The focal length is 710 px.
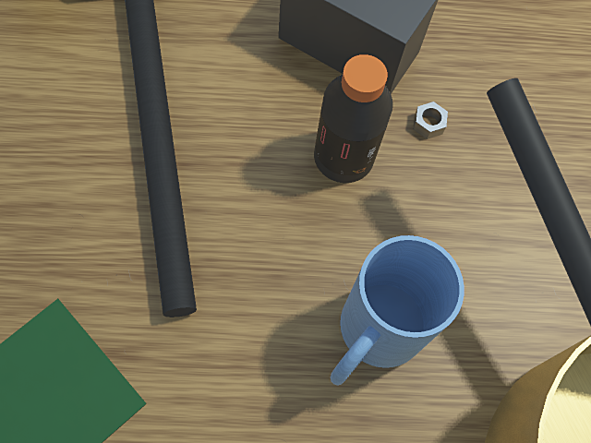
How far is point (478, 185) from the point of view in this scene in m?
0.60

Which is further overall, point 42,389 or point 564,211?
point 42,389

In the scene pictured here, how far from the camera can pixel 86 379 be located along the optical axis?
518mm

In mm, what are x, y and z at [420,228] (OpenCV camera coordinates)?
(102, 6, 579)

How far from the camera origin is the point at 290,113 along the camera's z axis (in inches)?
24.07

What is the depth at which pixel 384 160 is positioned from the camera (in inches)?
23.61

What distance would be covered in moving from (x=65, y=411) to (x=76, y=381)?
0.85 inches

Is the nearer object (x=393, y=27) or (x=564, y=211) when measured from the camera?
(x=564, y=211)

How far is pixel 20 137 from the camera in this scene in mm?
589

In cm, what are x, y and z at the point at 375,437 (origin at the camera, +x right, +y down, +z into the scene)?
(5.8, 15.6, 51.7)

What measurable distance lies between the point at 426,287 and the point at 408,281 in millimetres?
20

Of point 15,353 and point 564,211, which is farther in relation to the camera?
point 15,353

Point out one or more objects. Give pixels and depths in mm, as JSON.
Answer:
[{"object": "bottle", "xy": [353, 120], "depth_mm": 504}, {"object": "nut", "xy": [433, 113], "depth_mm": 611}, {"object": "mug", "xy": [402, 299], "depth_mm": 552}]

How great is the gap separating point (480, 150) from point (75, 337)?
1.186 feet

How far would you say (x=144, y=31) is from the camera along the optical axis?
1.980 feet

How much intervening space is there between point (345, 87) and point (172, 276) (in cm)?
18.6

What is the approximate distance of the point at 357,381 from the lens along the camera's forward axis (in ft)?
1.74

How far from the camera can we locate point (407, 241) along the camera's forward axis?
0.46 meters
